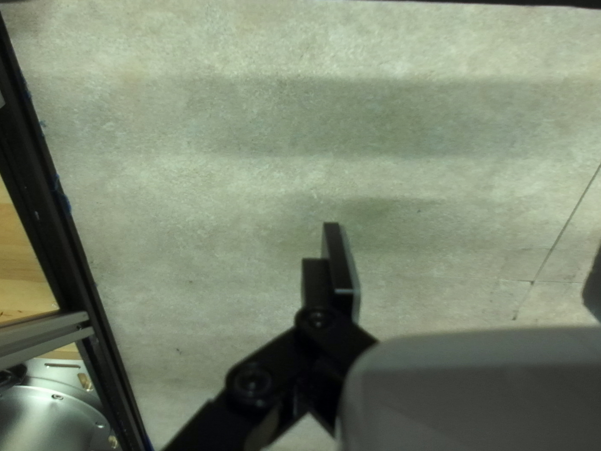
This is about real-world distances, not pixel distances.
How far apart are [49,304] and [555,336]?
1.165 feet

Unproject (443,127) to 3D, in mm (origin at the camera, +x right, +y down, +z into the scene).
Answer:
(75, -52, 240)

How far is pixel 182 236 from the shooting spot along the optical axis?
0.289 m

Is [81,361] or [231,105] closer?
[231,105]

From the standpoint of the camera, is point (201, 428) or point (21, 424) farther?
point (21, 424)

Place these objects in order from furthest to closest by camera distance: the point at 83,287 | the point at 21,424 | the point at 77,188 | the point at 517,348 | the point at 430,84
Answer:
the point at 21,424
the point at 83,287
the point at 77,188
the point at 430,84
the point at 517,348

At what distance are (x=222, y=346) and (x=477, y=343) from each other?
31.4 centimetres

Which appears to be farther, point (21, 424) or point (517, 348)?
point (21, 424)

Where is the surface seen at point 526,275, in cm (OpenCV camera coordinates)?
(15.4, 3.4, 31.3)

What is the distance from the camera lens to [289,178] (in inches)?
10.24

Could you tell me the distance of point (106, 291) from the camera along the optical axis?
0.325 metres

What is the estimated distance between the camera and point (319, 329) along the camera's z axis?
104 mm

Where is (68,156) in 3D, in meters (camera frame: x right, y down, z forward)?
(-0.133, -0.040, 0.250)

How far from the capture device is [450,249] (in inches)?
11.67

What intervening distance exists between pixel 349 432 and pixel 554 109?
0.222m

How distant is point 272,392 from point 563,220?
0.252 m

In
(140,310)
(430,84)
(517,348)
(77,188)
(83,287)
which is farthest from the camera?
(140,310)

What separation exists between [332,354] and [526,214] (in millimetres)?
225

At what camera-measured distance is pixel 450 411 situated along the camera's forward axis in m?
0.069

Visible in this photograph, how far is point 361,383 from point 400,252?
22.9cm

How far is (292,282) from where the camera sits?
1.041ft

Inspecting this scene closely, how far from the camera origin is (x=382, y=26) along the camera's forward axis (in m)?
0.206

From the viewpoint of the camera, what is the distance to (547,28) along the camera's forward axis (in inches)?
8.18
